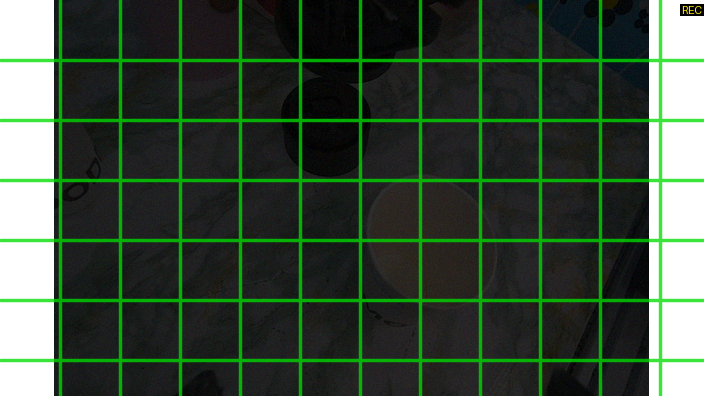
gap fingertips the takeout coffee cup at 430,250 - 203mm
